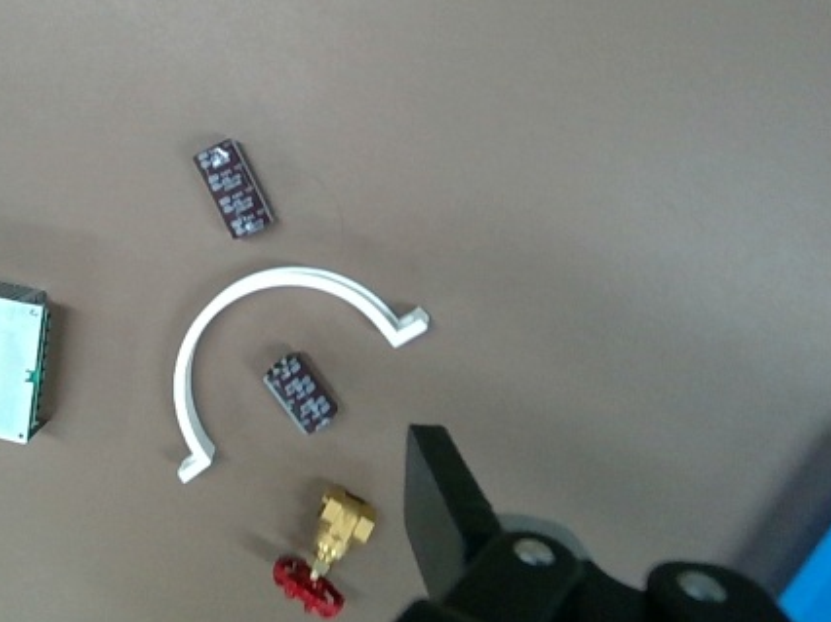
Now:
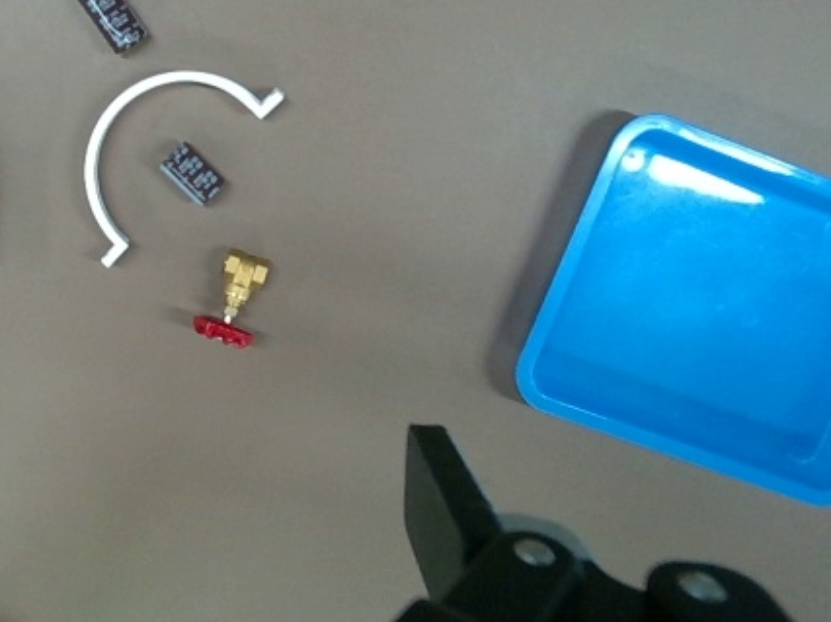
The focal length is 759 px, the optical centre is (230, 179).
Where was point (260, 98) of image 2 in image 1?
[397, 318]
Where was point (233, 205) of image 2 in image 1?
[344, 434]
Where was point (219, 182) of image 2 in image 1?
[331, 411]
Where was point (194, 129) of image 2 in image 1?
[311, 336]
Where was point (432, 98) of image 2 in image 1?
[619, 353]
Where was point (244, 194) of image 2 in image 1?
[360, 423]
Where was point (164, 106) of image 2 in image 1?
[281, 305]
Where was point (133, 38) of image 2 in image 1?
[256, 226]
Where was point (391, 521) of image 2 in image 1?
out of view
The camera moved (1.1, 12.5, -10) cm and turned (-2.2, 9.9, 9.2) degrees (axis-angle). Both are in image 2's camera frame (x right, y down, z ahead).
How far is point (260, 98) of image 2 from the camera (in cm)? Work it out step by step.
Same point in image 1: (397, 318)
Lens distortion: small
Without the rotation = (397, 318) rotated by (2.2, -9.9, -9.2) degrees = (280, 268)
Parallax in y = 268 - 98 = 170 px
Pixels from centre = 268 - 179 = 89 px
Depth = (focal length * move down - pixels from centre * move ahead) / parallax = (759 * 12.5 - 89 * (-10)) / 170 = (9487.5 - (-890)) / 170 = 10377.5 / 170 = 61.0 cm
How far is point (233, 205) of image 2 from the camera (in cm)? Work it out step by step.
Same point in image 1: (344, 434)
Lens distortion: small
Without the rotation = (344, 434) rotated by (2.2, -9.9, -9.2) degrees = (248, 388)
Parallax in y = 388 - 205 = 183 px
Pixels from centre = 388 - 179 = 209 px
Depth = (focal length * move down - pixels from centre * move ahead) / parallax = (759 * 12.5 - 209 * (-10)) / 183 = (9487.5 - (-2090)) / 183 = 11577.5 / 183 = 63.3 cm
